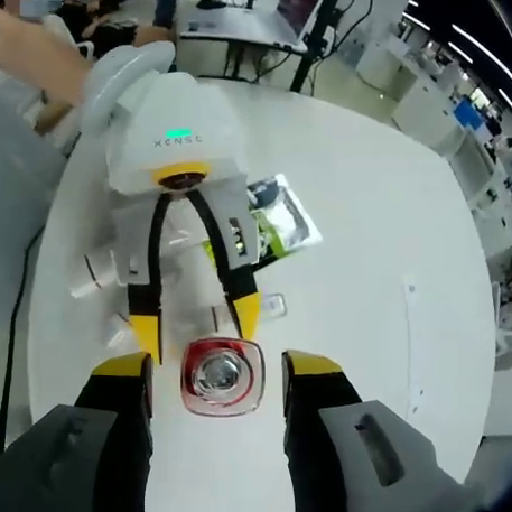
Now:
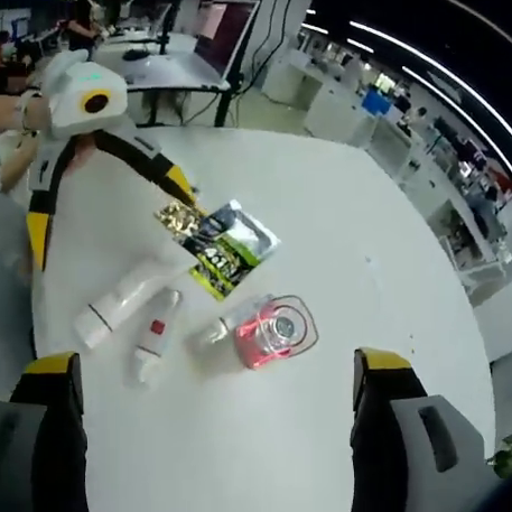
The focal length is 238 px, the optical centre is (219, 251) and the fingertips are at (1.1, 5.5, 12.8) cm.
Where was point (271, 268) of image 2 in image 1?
[299, 264]
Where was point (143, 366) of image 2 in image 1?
[115, 335]
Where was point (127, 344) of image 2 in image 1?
[106, 307]
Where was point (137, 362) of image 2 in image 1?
[111, 328]
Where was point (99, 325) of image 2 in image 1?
[87, 279]
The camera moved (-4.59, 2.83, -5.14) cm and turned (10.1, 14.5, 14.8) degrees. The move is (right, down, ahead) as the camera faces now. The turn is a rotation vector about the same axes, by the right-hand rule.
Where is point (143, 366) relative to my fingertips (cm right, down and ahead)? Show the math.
Match in image 1: (115, 335)
Lens distortion: significant, but it mostly cancels in the depth
Corrected for the turn = (115, 335) rotated by (-10.1, -14.5, -14.8) degrees = (57, 445)
Parallax in x = 57 − 143 = -86 px
Pixels from centre = 57 − 219 = -162 px
Depth = (focal length × move right − pixels from centre × move ahead) ÷ parallax = (238 × (-4.59) − (-162) × (-5.14)) ÷ (-86) = (-1092.42 − 832.68) ÷ (-86) = -1925.1 ÷ (-86) = 22.4 cm
Right of the camera ≈ -8.0 cm
Down from the camera ≈ 12.5 cm
Offset = (right, down, depth) − fingertips = (-8.0, 12.5, 22.4) − (1.1, 5.5, 12.8) = (-9.1, 7.0, 9.6) cm
Would the fingertips close on that exact spot? no
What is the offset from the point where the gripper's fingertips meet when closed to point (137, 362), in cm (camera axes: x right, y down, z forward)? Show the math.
Match in image 1: (111, 328)
Lens distortion: significant, but it mostly cancels in the depth
Corrected for the turn = (111, 328) rotated by (-10.1, -14.5, -14.8) degrees = (49, 437)
Parallax in x = 49 − 137 = -88 px
Pixels from centre = 49 − 219 = -170 px
Depth = (focal length × move right − pixels from centre × move ahead) ÷ parallax = (238 × (-4.59) − (-170) × (-5.14)) ÷ (-88) = (-1092.42 − 873.8) ÷ (-88) = -1966.22 ÷ (-88) = 22.3 cm
Right of the camera ≈ -8.7 cm
Down from the camera ≈ 11.9 cm
Offset = (right, down, depth) − fingertips = (-8.7, 11.9, 22.3) − (1.1, 5.5, 12.8) = (-9.8, 6.4, 9.5) cm
Would the fingertips close on that exact spot? no
